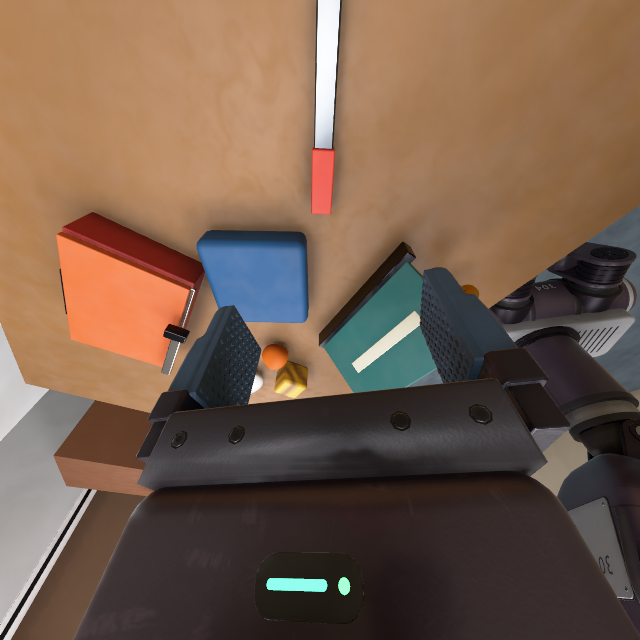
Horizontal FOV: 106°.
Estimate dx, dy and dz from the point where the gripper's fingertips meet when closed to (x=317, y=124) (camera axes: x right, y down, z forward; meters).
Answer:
(-0.008, -0.208, 0.127)

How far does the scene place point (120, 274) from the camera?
33.2cm

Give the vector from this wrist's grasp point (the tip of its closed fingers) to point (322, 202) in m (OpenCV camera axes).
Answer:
(-0.002, -0.146, 0.173)

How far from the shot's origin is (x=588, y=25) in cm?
21.9

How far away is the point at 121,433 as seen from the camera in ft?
4.719

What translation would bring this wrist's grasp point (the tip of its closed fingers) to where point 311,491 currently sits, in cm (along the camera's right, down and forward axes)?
(-0.7, 4.0, -7.9)

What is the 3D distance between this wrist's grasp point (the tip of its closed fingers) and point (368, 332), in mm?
274

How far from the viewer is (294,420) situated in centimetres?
6.4

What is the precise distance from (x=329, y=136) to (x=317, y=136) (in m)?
0.013

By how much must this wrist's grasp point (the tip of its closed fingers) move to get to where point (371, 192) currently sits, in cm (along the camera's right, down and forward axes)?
(6.2, -16.5, 18.5)

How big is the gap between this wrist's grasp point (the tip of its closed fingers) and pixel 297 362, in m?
0.454

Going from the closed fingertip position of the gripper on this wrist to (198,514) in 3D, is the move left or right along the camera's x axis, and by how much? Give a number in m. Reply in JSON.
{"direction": "left", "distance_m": 0.032}

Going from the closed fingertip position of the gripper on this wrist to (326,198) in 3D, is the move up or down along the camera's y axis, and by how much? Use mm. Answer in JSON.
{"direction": "up", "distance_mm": 150}

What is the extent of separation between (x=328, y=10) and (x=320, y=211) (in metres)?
0.164

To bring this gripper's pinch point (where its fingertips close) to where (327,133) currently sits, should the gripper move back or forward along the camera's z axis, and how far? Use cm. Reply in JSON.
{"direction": "forward", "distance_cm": 13.2}

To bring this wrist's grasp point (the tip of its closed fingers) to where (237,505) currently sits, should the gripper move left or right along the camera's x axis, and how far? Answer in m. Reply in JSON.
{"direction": "left", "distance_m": 0.024}

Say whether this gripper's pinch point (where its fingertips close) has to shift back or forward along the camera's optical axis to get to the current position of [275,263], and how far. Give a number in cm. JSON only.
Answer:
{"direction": "forward", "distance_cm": 20.3}

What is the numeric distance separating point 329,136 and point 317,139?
14mm

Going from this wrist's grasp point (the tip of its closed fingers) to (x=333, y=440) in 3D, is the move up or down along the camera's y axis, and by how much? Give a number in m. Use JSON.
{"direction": "down", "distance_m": 0.032}

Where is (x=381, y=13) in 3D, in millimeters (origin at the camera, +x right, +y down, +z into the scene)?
(55, -275, 216)
